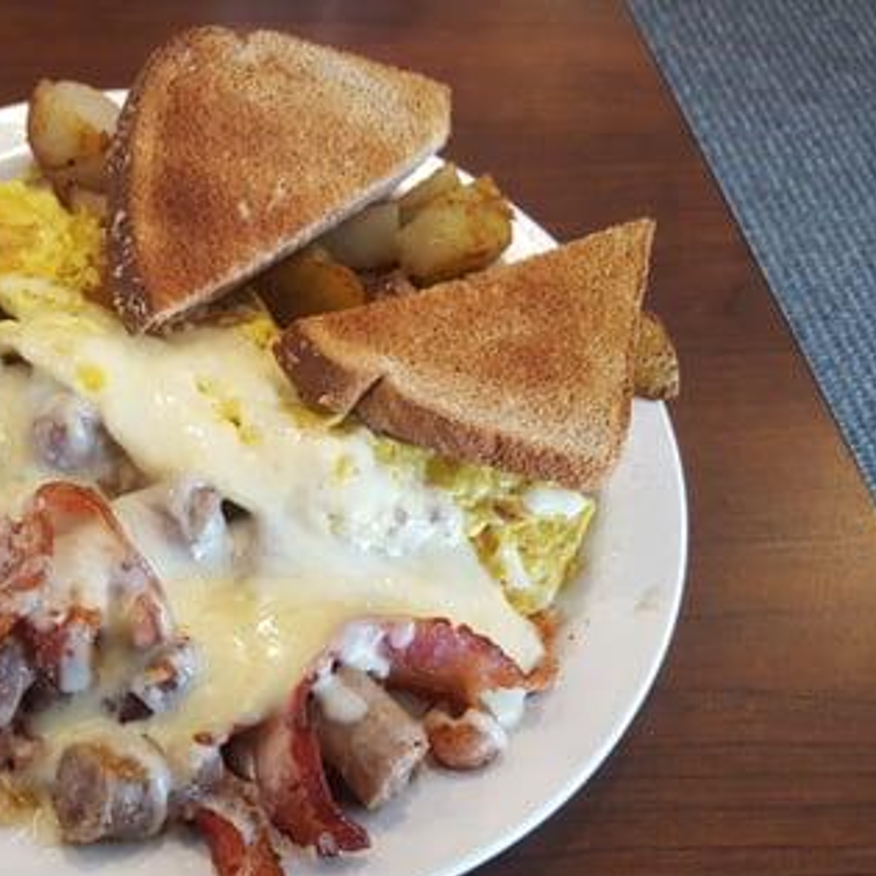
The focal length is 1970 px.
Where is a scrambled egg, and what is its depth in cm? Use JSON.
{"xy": [62, 287], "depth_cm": 52.2}
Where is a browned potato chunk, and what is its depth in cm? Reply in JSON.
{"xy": [70, 134], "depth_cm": 55.8}
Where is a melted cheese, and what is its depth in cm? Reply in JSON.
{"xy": [173, 435], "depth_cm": 48.3}
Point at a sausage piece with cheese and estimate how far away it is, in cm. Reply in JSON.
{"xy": [365, 735], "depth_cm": 45.6}
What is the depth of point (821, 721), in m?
0.512
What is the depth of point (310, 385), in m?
0.490
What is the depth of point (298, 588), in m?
0.472
